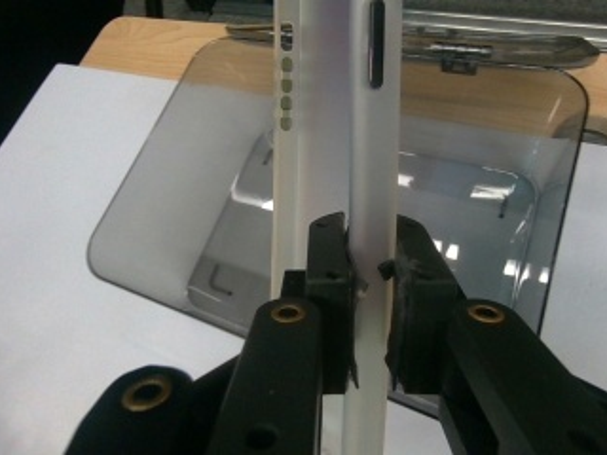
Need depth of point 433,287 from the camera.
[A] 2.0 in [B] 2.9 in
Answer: [B]
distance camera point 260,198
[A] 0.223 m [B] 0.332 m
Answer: [B]
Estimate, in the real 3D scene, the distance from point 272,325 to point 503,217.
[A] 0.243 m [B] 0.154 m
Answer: [A]
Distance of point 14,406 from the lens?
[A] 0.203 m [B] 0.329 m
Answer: [B]
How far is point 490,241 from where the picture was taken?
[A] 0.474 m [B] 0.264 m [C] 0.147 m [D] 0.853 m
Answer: [B]
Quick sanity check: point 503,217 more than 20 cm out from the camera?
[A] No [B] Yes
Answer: [B]
